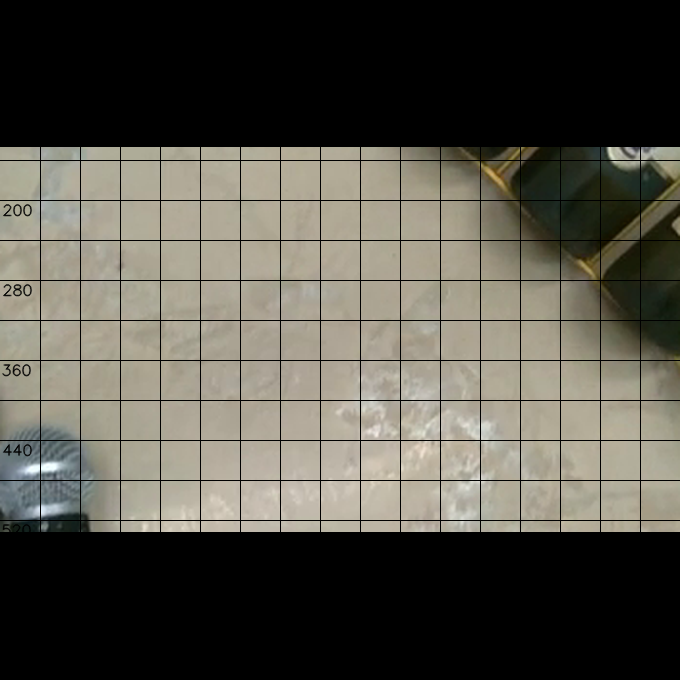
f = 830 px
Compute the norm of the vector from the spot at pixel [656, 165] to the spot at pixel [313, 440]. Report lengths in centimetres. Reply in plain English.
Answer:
roughly 25.2 cm
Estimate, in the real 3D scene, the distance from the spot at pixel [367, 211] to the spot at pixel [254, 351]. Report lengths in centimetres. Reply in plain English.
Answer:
Just about 12.3 cm.
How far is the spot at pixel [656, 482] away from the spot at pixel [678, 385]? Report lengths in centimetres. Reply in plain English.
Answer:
7.2 cm
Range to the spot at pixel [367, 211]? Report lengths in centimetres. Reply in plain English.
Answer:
Estimated at 54.7 cm.
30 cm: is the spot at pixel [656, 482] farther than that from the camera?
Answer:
Yep.
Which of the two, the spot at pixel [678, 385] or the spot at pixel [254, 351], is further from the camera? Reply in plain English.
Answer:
The spot at pixel [678, 385], it's more distant.
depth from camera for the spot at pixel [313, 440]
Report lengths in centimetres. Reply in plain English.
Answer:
Somewhere near 48.6 cm.
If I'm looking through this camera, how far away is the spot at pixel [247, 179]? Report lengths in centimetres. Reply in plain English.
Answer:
Estimated at 53.1 cm.
